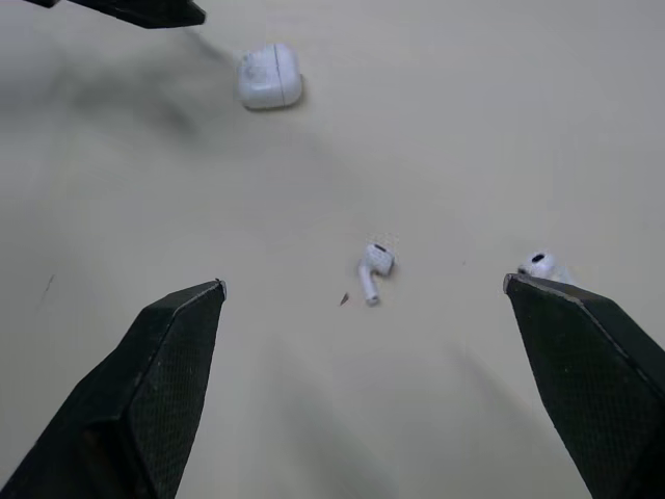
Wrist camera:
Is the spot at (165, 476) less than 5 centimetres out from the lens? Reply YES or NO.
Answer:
NO
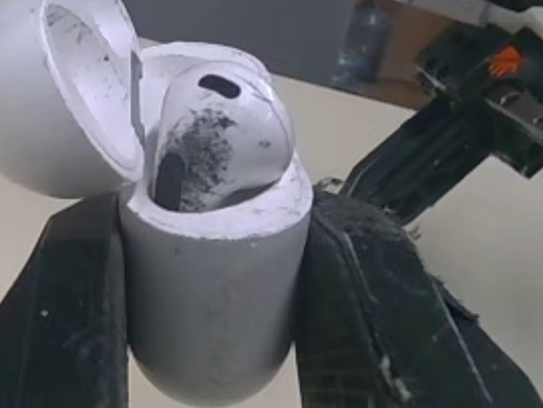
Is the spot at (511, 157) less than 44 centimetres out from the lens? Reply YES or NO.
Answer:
YES
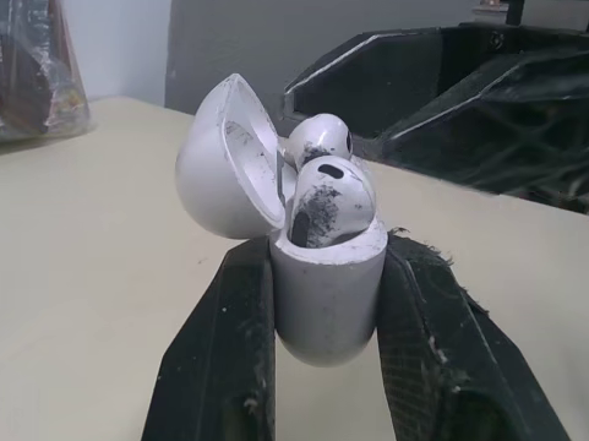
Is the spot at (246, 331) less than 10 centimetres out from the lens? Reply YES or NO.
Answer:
YES
